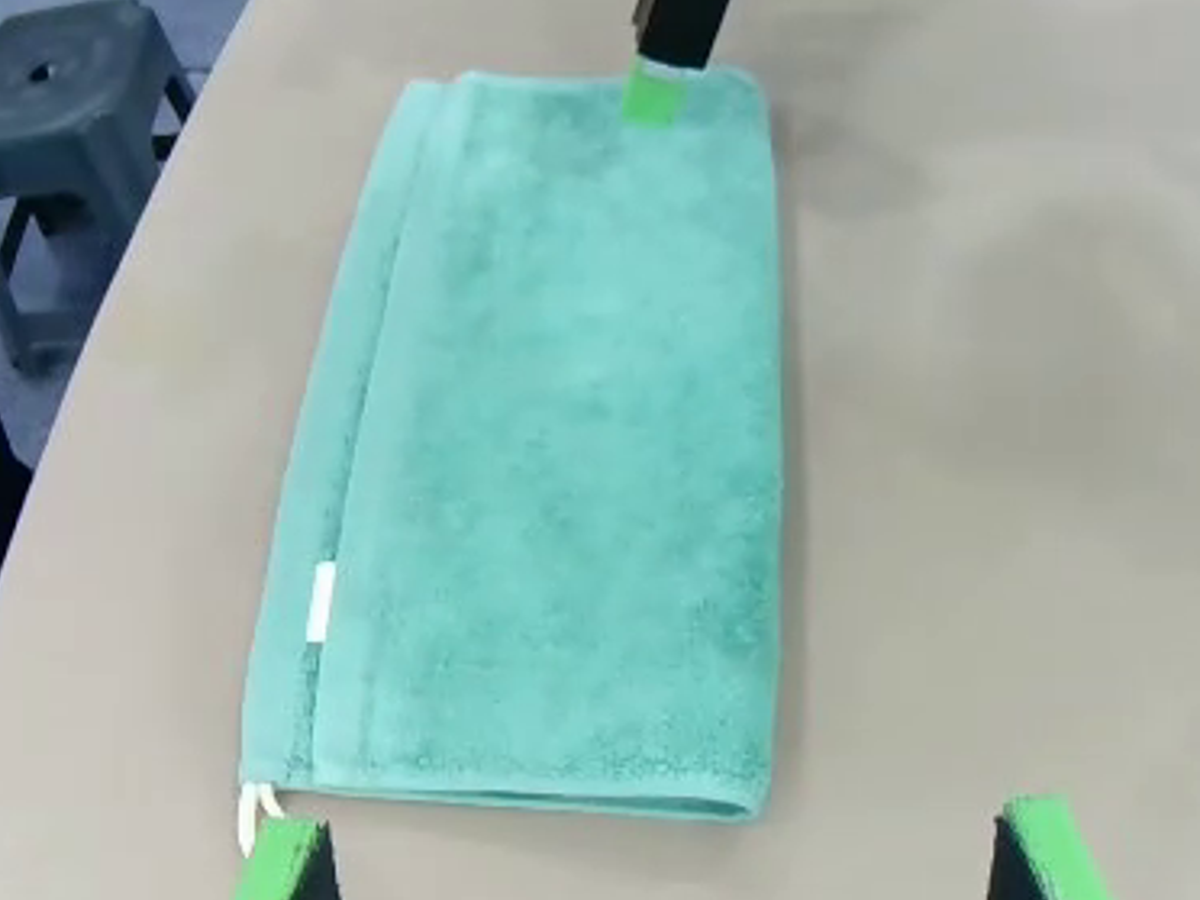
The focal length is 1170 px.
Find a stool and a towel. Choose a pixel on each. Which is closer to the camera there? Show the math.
Stool: pixel (72, 82), depth ≈ 120.1 cm
Towel: pixel (556, 450), depth ≈ 44.1 cm
Comparison: 44.1 < 120.1
Closer: towel
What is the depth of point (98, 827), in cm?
36.1
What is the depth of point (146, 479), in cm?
42.8
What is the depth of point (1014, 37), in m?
0.59
